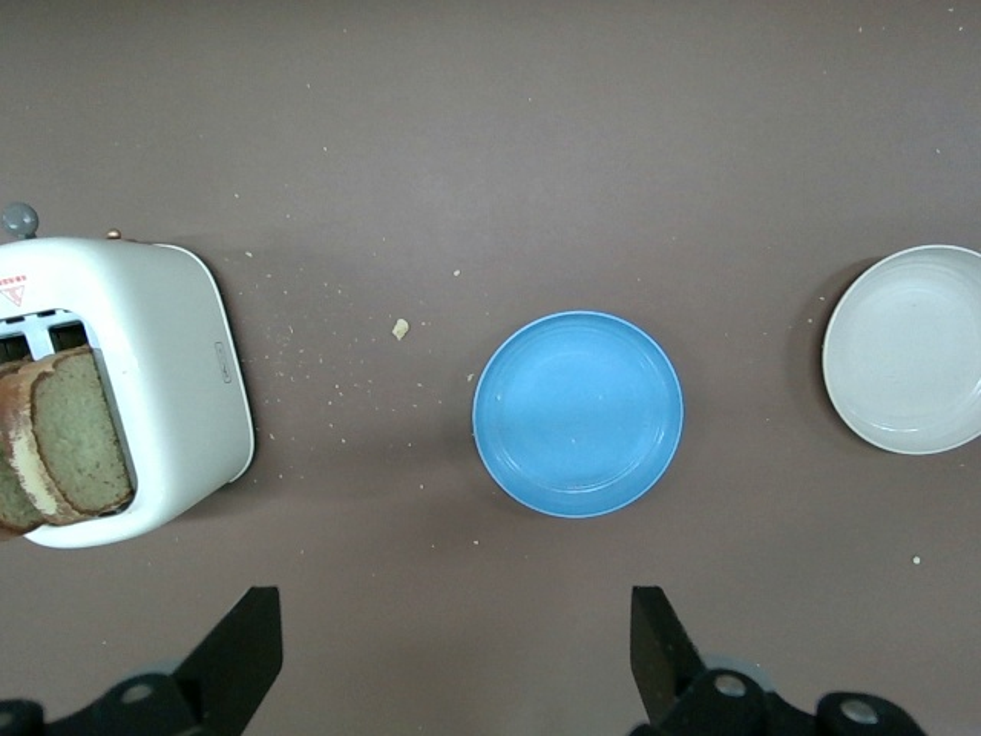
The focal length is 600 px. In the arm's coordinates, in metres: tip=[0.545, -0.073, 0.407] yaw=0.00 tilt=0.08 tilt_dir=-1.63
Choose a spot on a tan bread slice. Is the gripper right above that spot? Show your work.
Tan bread slice: at (55, 422)
Where the gripper would land: (486, 371)
Gap right in the image ≈ -0.267 m
Gap up in the image ≈ 0.003 m
Image right, in the arm's axes = (cos(yaw), sin(yaw)) = (cos(0.00), sin(0.00)) = (1.000, 0.000)
Image up, in the arm's axes = (-sin(yaw), cos(yaw)) = (0.000, 1.000)
Move = gap right · image right + gap up · image up = -0.267 · (1.000, 0.000) + 0.003 · (0.000, 1.000) = (-0.267, 0.003) m
New position = tip + move = (0.545, -0.073) + (-0.267, 0.003) = (0.278, -0.070) m
Length of the move = √((-0.267)² + 0.003²) = 0.267 m
Lined up (within 0.02 m)? 0.267 ≥ 0.02, so no
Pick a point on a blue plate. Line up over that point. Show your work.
Blue plate: at (577, 402)
Where the gripper would land: (486, 371)
Gap right in the image ≈ 0.086 m
Gap up in the image ≈ -0.033 m
Image right, in the arm's axes = (cos(yaw), sin(yaw)) = (cos(0.00), sin(0.00)) = (1.000, 0.000)
Image up, in the arm's axes = (-sin(yaw), cos(yaw)) = (0.000, 1.000)
Move = gap right · image right + gap up · image up = 0.086 · (1.000, 0.000) + (-0.033) · (0.000, 1.000) = (0.086, -0.033) m
New position = tip + move = (0.545, -0.073) + (0.086, -0.033) = (0.631, -0.106) m
Length of the move = √(0.086² + (-0.033)²) = 0.092 m
Lined up before moving (within 0.02 m)? 0.092 ≥ 0.02, so no
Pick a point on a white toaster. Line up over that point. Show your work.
White toaster: at (141, 299)
Where the gripper would land: (486, 371)
Gap right in the image ≈ -0.246 m
Gap up in the image ≈ 0.076 m
Image right, in the arm's axes = (cos(yaw), sin(yaw)) = (cos(0.00), sin(0.00)) = (1.000, 0.000)
Image up, in the arm's axes = (-sin(yaw), cos(yaw)) = (0.000, 1.000)
Move = gap right · image right + gap up · image up = -0.246 · (1.000, 0.000) + 0.076 · (0.000, 1.000) = (-0.246, 0.076) m
New position = tip + move = (0.545, -0.073) + (-0.246, 0.076) = (0.299, 0.003) m
Length of the move = √((-0.246)² + 0.076²) = 0.257 m
Lined up before moving (within 0.02 m)? 0.257 ≥ 0.02, so no
